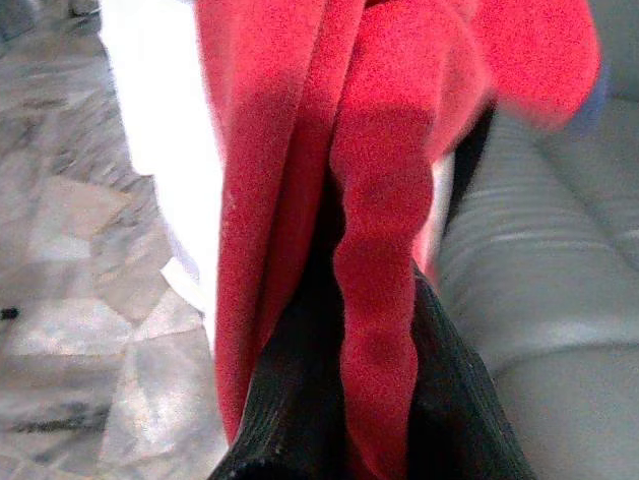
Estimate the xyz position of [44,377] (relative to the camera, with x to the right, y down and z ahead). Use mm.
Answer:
(-570, 285, 847)

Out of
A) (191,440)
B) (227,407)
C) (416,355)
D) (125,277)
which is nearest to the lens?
(416,355)

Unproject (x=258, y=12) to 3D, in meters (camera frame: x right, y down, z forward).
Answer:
(-0.009, -0.035, 0.062)

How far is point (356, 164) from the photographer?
6.1 centimetres

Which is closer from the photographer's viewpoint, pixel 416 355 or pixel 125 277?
pixel 416 355

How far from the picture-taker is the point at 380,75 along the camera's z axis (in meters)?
0.06

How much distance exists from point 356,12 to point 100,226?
1234 mm

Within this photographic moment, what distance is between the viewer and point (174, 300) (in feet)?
3.15

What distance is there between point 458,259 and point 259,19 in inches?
20.75

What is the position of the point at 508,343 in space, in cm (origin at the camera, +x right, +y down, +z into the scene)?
(21.0, 11.5, 45.5)

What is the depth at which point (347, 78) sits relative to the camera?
0.215ft

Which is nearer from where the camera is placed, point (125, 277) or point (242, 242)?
point (242, 242)

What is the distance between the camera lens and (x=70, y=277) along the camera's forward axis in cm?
101.3

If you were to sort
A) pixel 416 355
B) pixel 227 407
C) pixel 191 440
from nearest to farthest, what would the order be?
pixel 416 355 < pixel 227 407 < pixel 191 440

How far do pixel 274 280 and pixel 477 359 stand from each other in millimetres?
36

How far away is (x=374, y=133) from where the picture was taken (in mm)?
61

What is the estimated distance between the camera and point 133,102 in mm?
661

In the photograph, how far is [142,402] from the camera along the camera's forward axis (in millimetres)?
810

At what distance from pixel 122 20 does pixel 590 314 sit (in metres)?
0.69

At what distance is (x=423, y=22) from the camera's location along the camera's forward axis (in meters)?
0.07

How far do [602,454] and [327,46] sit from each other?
44.4 cm

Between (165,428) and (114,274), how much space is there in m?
0.42

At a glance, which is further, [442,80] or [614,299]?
[614,299]
